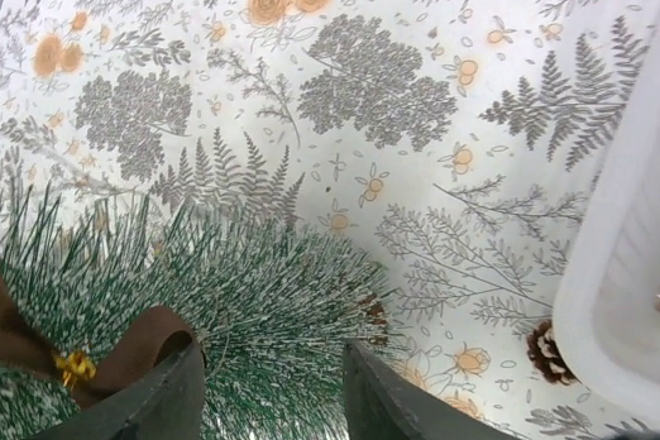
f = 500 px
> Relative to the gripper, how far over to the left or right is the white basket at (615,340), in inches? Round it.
right: 6 inches
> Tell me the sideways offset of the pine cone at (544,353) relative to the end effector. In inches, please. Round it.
right: 6 inches
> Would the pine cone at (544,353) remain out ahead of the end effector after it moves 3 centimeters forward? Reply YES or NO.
YES
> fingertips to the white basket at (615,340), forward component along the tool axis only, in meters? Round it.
approx. 0.04 meters
